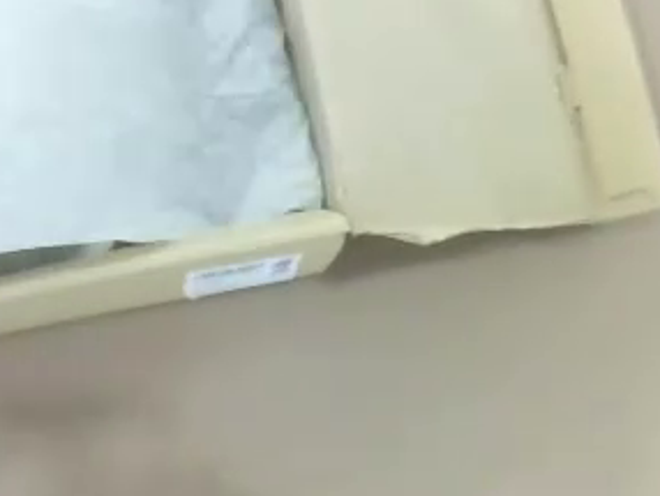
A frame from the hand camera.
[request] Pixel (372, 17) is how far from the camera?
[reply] 0.360 m.
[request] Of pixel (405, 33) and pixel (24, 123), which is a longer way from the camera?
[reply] Pixel (405, 33).
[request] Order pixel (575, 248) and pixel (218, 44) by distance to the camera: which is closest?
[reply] Pixel (218, 44).
